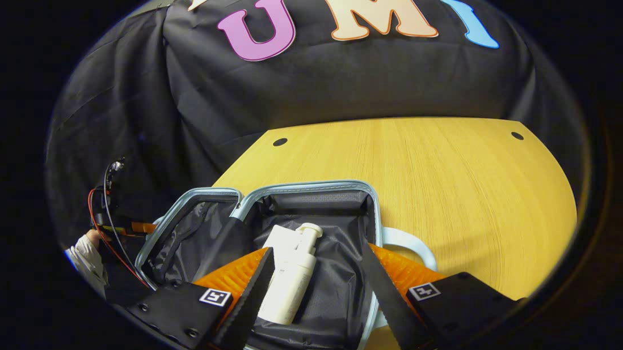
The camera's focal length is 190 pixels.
Of the surface at (209,174) and the surface at (365,53), the camera is farther from the surface at (209,174).
Measured in 3D, the distance from the surface at (311,82) to the surface at (209,174) is 796 millimetres.
From the lens, the surface at (295,132) is about 723 millimetres away.
The z-distance from the camera to the surface at (440,162) is 383 millimetres.
The Euclidean distance from the surface at (440,162) to the surface at (407,231) measures 246 millimetres.
